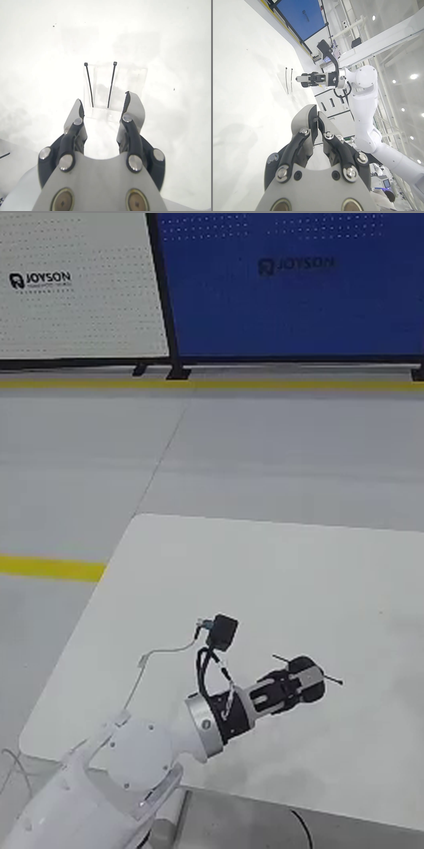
The estimated depth of the spot at pixel (83, 82) from the camera is 184 millimeters.
The camera sees the table at pixel (24, 39) at a depth of 172 millimeters.
The distance between the camera and the spot at pixel (168, 29) comes out to 128 millimeters.
